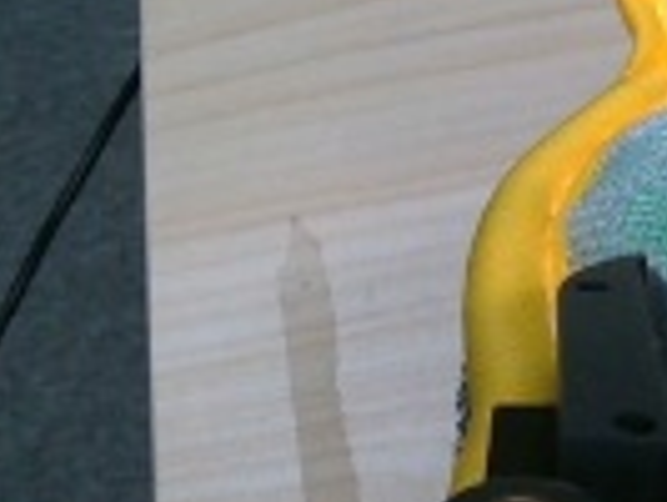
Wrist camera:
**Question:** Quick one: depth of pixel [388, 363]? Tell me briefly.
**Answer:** The depth of pixel [388, 363] is 20.5 centimetres.

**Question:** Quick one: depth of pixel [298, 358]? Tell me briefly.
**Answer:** The depth of pixel [298, 358] is 21.1 centimetres.

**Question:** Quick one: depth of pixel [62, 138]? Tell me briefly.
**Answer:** The depth of pixel [62, 138] is 115.7 centimetres.

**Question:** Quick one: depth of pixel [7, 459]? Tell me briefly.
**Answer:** The depth of pixel [7, 459] is 99.3 centimetres.

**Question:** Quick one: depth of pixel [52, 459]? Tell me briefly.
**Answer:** The depth of pixel [52, 459] is 98.1 centimetres.

